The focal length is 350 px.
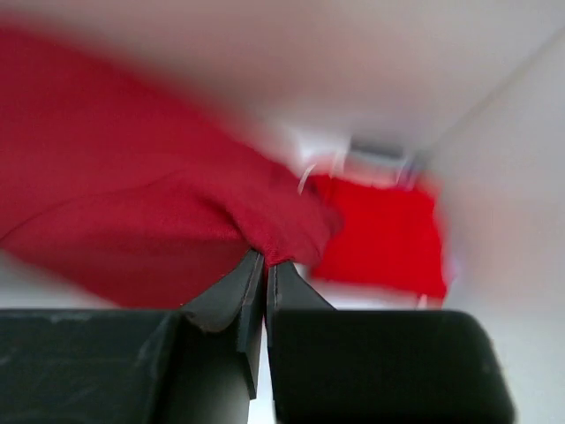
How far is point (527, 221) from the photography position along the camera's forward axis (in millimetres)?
442

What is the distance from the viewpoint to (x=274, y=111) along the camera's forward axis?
58.5 cm

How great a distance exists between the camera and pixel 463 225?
560mm

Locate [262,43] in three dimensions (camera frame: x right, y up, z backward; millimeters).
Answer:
(-27, 232, -460)

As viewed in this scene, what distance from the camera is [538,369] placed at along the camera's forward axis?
39.9 cm

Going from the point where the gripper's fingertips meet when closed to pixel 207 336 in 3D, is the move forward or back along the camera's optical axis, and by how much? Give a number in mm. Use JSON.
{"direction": "back", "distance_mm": 106}

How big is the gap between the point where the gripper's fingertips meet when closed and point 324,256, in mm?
374

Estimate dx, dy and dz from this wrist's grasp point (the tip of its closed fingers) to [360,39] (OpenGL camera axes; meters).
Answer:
(0.108, 0.249, -0.300)

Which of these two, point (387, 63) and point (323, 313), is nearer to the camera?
point (323, 313)

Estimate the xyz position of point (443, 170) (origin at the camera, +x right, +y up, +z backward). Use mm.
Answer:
(295, 87, -631)

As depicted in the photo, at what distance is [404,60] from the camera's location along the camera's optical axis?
47.9 cm

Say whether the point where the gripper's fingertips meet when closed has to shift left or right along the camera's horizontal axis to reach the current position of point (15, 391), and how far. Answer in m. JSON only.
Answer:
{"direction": "left", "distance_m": 0.017}

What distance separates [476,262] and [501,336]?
0.11 m

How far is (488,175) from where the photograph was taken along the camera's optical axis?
519 mm

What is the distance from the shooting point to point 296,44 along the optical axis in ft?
1.50

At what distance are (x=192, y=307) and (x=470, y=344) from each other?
2.45 inches

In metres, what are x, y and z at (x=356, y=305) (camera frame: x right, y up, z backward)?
(0.116, -0.138, -0.544)

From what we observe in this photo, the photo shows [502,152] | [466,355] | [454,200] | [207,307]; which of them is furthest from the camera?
[454,200]

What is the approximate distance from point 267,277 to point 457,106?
0.57 meters

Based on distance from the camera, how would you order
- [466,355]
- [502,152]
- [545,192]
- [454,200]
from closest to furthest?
[466,355] < [545,192] < [502,152] < [454,200]

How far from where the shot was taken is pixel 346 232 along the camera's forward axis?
0.54 meters

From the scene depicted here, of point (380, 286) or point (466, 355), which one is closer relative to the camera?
point (466, 355)

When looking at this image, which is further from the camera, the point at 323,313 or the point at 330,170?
the point at 330,170

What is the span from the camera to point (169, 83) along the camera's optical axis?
20.98 inches

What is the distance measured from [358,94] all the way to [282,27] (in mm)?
167

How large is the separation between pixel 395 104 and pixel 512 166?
196 millimetres

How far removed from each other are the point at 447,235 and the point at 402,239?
0.335ft
